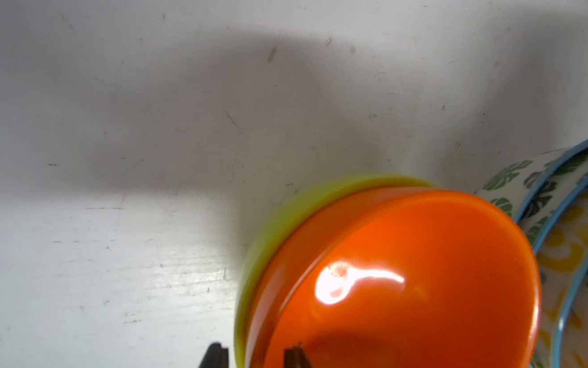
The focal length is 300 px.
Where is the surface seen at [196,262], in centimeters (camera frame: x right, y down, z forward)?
(-5.1, 3.9, 15.1)

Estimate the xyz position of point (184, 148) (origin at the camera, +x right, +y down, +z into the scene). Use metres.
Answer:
(-0.052, -0.016, 0.137)

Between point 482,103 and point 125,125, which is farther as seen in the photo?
point 482,103

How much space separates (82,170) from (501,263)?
0.571 ft

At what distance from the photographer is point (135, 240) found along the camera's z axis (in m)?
0.14

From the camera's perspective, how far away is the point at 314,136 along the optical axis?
0.518 ft

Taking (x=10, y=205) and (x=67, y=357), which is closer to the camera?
(x=10, y=205)

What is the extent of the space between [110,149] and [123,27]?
4.9 cm

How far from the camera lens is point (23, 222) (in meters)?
0.12

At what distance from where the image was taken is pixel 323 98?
155 mm

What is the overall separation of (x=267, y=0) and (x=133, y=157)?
0.09m

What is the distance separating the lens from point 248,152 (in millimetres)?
148

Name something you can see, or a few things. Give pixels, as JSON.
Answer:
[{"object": "green bowl", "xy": [271, 223]}]

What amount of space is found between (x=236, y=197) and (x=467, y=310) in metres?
0.11

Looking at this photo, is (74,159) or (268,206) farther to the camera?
(268,206)

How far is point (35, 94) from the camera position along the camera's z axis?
112mm

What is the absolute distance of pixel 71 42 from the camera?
113 millimetres

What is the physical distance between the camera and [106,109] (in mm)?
122
